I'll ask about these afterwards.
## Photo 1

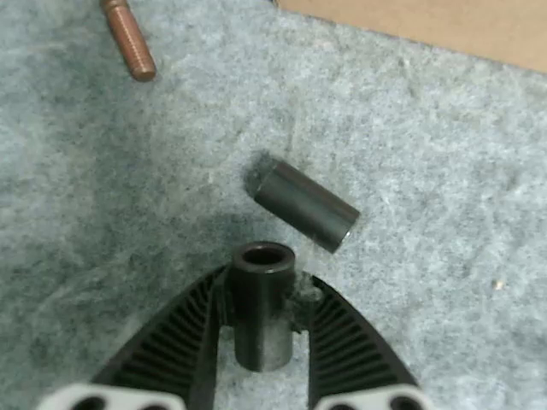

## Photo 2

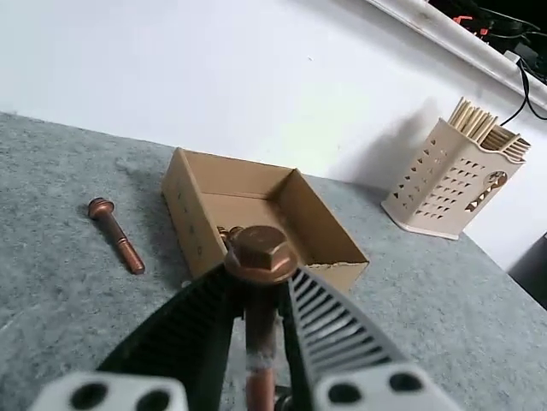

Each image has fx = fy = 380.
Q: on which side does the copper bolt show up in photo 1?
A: left
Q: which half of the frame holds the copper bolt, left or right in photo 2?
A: left
